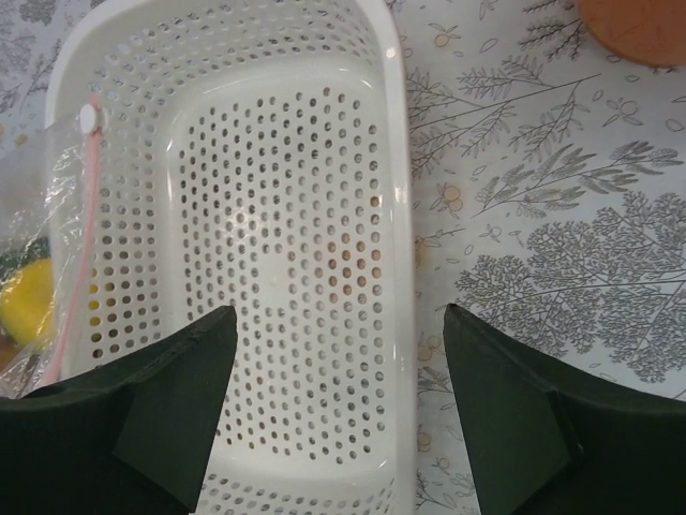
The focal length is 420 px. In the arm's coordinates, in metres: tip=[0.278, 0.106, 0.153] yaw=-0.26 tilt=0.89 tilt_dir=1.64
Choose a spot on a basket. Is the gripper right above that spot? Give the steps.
Basket: at (255, 190)
Spot straight below the gripper: (421, 282)
Offset right in the picture ≈ -0.123 m
Offset up in the picture ≈ 0.065 m
Picture right, in the arm's axes = (cos(yaw), sin(yaw)) = (cos(-0.26), sin(-0.26)) = (0.966, -0.257)
Picture up, in the arm's axes = (-sin(yaw), cos(yaw)) = (0.257, 0.966)
Move = offset right × picture right + offset up × picture up = -0.123 × (0.966, -0.257) + 0.065 × (0.257, 0.966) = (-0.102, 0.094) m
Goal = tip + move = (0.278, 0.106) + (-0.102, 0.094) = (0.176, 0.200) m
Distance to move = √((-0.102)² + 0.094²) = 0.139 m
Lined up (within 0.02 m)? 0.139 ≥ 0.02, so no
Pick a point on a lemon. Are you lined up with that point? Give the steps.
Lemon: at (27, 303)
Spot straight below the gripper: (421, 282)
Offset right in the picture ≈ -0.257 m
Offset up in the picture ≈ -0.017 m
Picture right, in the arm's axes = (cos(yaw), sin(yaw)) = (cos(-0.26), sin(-0.26)) = (0.966, -0.257)
Picture up, in the arm's axes = (-sin(yaw), cos(yaw)) = (0.257, 0.966)
Move = offset right × picture right + offset up × picture up = -0.257 × (0.966, -0.257) + (-0.017) × (0.257, 0.966) = (-0.253, 0.050) m
Goal = tip + move = (0.278, 0.106) + (-0.253, 0.050) = (0.025, 0.156) m
Distance to move = √((-0.253)² + 0.050²) = 0.258 m
Lined up (within 0.02 m)? 0.258 ≥ 0.02, so no
